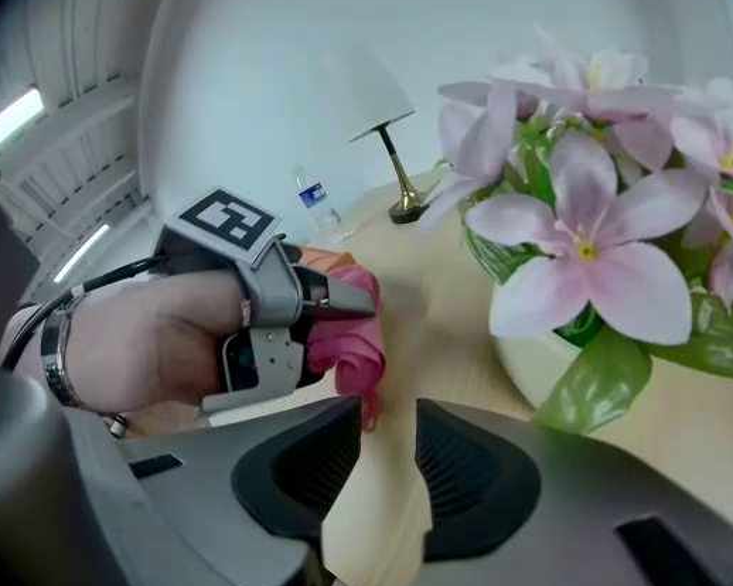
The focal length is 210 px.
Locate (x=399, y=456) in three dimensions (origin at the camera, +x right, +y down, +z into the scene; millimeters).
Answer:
(24, 133, 146)

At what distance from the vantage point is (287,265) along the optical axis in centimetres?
14.3

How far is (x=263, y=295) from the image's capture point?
12.3cm

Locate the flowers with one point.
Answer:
(610, 249)

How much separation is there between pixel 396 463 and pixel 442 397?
0.220ft

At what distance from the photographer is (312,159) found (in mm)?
1002

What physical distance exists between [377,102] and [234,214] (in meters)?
0.37

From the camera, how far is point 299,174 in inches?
19.30

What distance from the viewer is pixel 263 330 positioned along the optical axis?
0.425ft

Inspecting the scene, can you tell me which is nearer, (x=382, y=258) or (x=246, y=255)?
(x=246, y=255)

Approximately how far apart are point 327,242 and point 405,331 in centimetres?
46.8

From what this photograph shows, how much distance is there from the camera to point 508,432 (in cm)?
5.8

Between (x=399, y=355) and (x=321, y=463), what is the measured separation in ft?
0.53

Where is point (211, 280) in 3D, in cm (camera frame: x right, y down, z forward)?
(-9.1, -0.7, 11.4)

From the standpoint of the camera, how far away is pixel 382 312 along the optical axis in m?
0.29

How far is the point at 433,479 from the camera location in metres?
0.08

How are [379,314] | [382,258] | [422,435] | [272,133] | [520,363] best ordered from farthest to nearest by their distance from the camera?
[272,133] > [382,258] > [379,314] > [520,363] > [422,435]

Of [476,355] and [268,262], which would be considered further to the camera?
[476,355]
